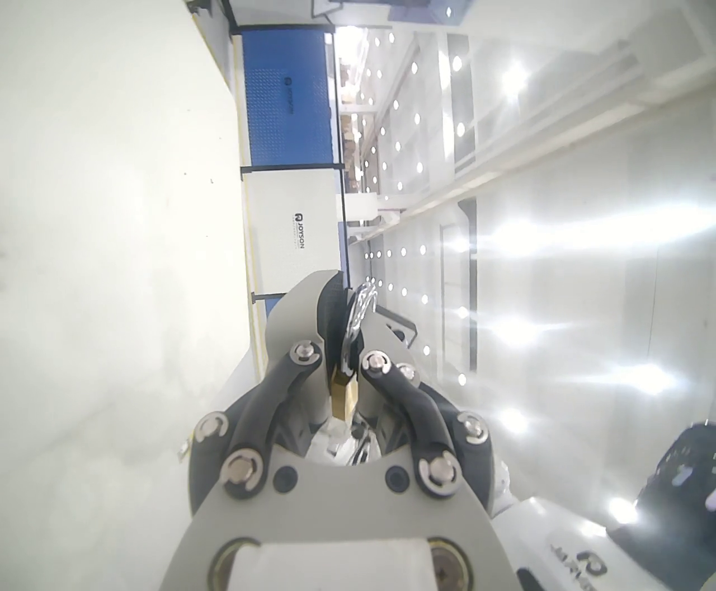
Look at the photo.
Hey, which is nearer the camera, the silver shackle seen at column 358, row 313 or point column 489, row 386?
the silver shackle seen at column 358, row 313
Depth estimate for point column 570, row 134, please.
8.9 feet
What's the distance from my viewpoint to point column 486, row 224?
14.8 feet
Judge whether point column 291, row 228 lies more than 4 feet away from the camera.
yep
Say the depth of point column 399, row 451.
0.3 feet
What's the distance to point column 86, row 84 from the camera position?
0.6 feet
depth from camera for point column 608, row 418
9.9 feet
